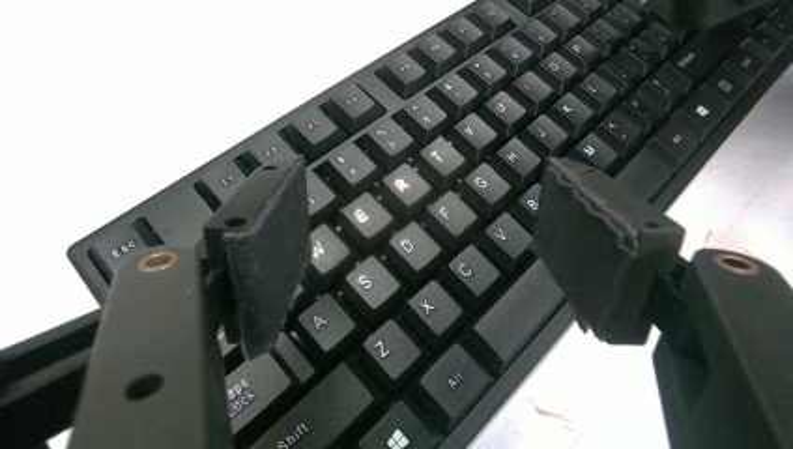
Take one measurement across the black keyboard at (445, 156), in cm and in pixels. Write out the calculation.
Actual size ≈ 12.9 cm
Edge pixels: (384, 56), (556, 337)
Size in pixels = √((556 − 384)² + (337 − 56)²) = 329 px
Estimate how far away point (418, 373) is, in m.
0.124
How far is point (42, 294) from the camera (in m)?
0.138
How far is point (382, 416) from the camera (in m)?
0.116
